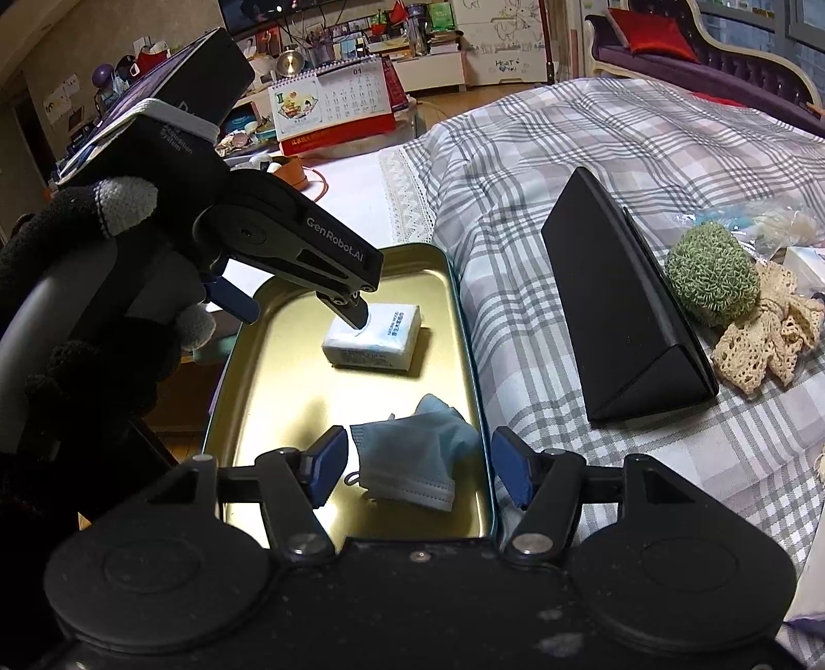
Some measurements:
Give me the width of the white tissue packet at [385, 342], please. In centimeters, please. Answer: 7.4 cm
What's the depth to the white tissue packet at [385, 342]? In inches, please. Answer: 11.6 in
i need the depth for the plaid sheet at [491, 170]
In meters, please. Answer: 0.382 m
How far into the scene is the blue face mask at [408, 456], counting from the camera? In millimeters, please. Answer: 208 mm
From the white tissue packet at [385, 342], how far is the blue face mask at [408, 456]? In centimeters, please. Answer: 10.9 cm
